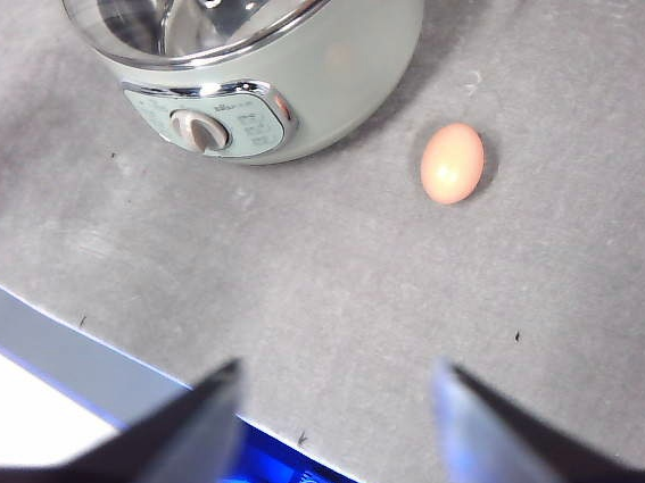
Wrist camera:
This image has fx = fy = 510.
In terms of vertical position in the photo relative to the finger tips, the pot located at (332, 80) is further up.
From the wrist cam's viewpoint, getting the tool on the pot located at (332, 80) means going up.
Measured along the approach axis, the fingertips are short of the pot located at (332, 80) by 24.8 cm.
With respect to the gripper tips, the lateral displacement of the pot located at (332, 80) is 0.5 cm to the left.
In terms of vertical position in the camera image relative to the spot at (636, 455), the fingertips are further up.
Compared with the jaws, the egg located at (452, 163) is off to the right.
